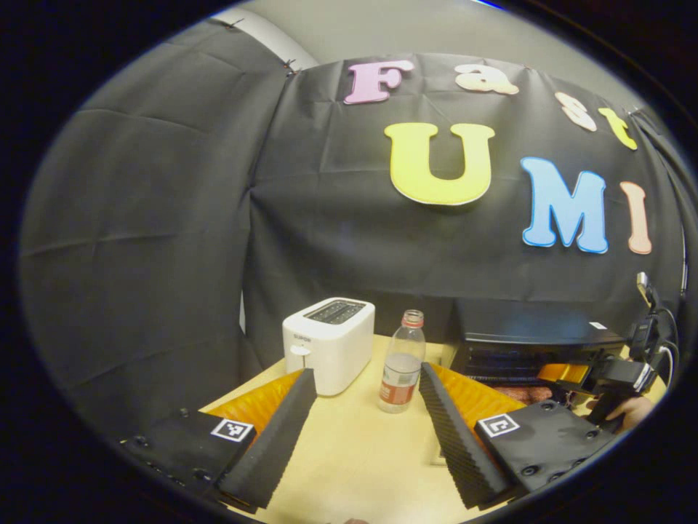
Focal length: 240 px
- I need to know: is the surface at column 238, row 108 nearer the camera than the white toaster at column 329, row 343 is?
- No
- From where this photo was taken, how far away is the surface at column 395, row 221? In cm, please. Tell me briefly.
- Along the camera's viewing axis, the surface at column 395, row 221 is 65.1cm out.
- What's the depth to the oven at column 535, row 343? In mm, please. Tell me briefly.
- From the viewpoint of this photo, the oven at column 535, row 343 is 244mm away.
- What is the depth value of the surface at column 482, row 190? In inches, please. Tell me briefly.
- The z-distance from the camera to the surface at column 482, row 190 is 21.9in.
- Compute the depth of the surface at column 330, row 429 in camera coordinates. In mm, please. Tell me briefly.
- From where the picture was taken, the surface at column 330, row 429 is about 297mm away.
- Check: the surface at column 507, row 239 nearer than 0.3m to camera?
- No
